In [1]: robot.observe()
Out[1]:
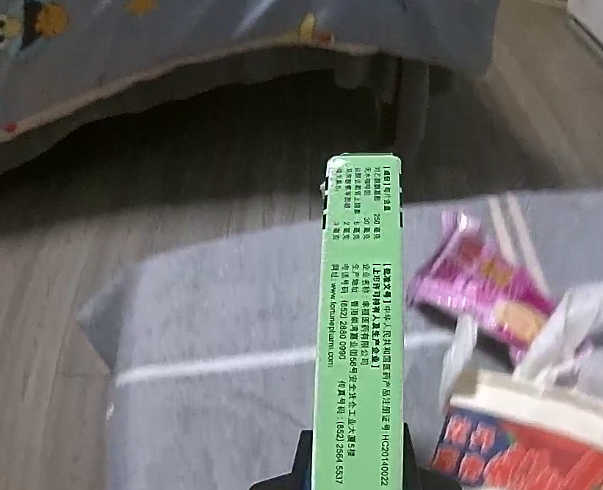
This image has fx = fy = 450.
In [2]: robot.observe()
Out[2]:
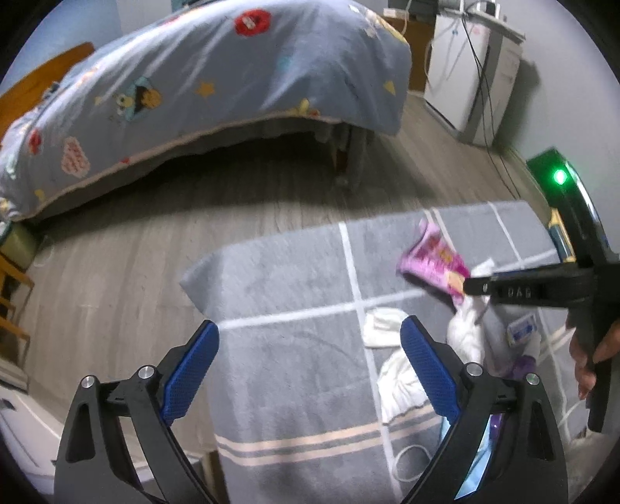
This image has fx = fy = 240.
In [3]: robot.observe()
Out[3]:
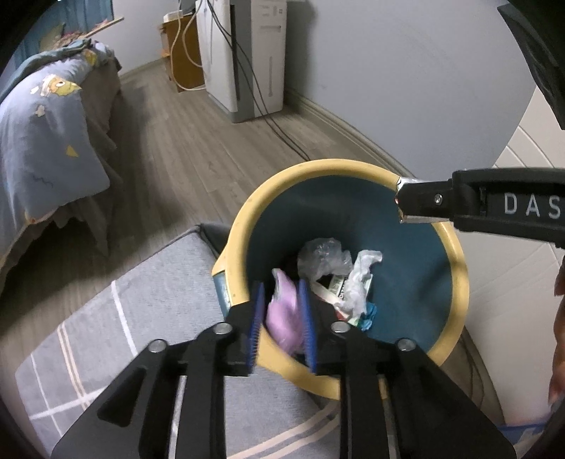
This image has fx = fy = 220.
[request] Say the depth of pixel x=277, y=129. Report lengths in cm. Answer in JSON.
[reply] {"value_cm": 75.6}
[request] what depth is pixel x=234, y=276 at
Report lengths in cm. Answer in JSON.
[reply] {"value_cm": 17.2}
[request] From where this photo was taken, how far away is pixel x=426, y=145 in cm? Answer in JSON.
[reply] {"value_cm": 44.8}
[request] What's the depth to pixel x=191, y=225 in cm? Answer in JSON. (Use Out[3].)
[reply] {"value_cm": 51.7}
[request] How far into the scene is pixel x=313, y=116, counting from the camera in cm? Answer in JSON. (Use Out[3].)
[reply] {"value_cm": 76.7}
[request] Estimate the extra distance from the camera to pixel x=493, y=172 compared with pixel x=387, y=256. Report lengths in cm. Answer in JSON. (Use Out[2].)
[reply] {"value_cm": 45.6}
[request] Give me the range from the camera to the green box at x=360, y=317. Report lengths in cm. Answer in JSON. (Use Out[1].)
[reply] {"value_cm": 9.4}
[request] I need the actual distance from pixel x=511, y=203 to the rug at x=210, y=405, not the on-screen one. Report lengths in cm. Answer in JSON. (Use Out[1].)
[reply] {"value_cm": 24.8}
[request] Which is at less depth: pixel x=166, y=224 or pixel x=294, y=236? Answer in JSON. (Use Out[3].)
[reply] {"value": "pixel x=294, y=236"}
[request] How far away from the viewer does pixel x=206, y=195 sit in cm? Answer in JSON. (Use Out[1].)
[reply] {"value_cm": 71.4}
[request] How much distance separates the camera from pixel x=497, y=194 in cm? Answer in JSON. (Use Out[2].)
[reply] {"value_cm": 63.9}
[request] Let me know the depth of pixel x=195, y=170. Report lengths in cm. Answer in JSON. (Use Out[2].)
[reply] {"value_cm": 72.4}
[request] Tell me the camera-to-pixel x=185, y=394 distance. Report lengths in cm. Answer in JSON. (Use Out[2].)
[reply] {"value_cm": 7.0}
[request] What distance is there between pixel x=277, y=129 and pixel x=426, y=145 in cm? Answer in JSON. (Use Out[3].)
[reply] {"value_cm": 53.1}
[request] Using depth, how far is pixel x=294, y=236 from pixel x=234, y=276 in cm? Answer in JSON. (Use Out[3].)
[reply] {"value_cm": 16.0}
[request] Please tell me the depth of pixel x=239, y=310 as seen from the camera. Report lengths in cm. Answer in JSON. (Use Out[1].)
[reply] {"value_cm": 28.1}
